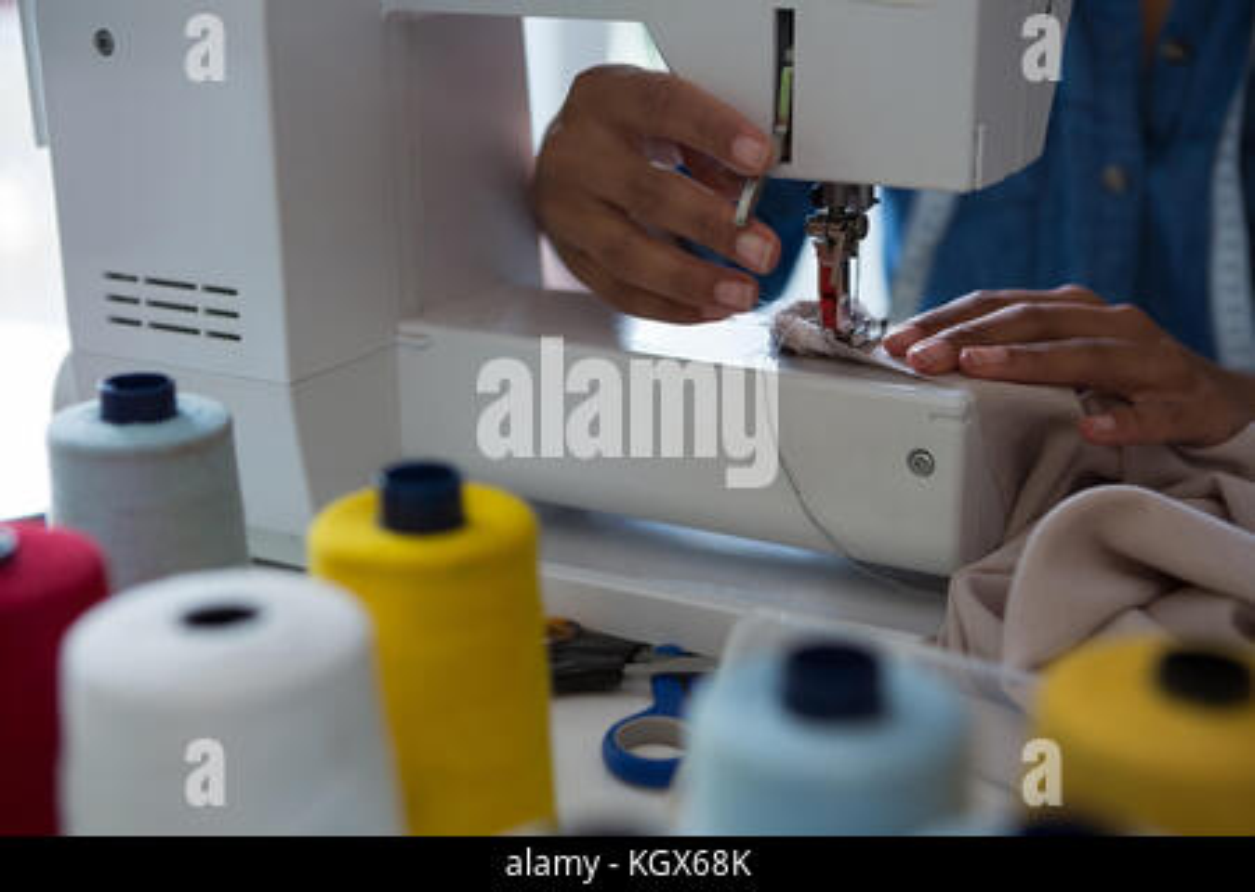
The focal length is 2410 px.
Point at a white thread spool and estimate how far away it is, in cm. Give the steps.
Position in the image: (224, 712)
Edges: (62, 706), (380, 717)
Apparent span = √((380 − 62)² + (717 − 706)²) = 318 px
True span ≈ 7.5 cm
Distance from the camera = focal length × true span / apparent span = 2410 × 7.5 / 318 = 56.8 cm
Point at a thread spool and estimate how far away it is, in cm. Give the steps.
Position in the image: (453, 642)
Edges: (405, 466), (500, 832)
Apparent span = √((500 − 405)² + (832 − 466)²) = 378 px
True span ≈ 9.7 cm
Distance from the camera = focal length × true span / apparent span = 2410 × 9.7 / 378 = 61.8 cm
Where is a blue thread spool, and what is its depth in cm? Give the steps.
Position in the image: (824, 748)
Edges: (690, 754), (966, 740)
Apparent span = √((966 − 690)² + (754 − 740)²) = 276 px
True span ≈ 6.1 cm
Distance from the camera = focal length × true span / apparent span = 2410 × 6.1 / 276 = 53.3 cm
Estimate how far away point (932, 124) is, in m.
0.80
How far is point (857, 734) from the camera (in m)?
0.53
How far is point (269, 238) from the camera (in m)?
0.84
